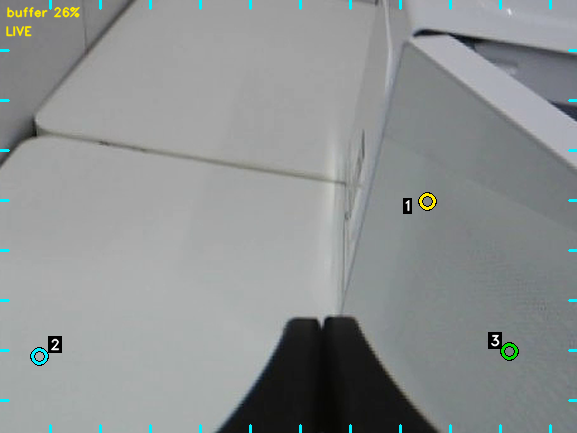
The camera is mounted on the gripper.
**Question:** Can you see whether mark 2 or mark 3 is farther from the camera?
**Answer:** Mark 2.

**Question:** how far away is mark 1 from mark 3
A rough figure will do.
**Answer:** 8cm.

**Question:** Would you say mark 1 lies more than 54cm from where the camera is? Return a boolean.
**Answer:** False

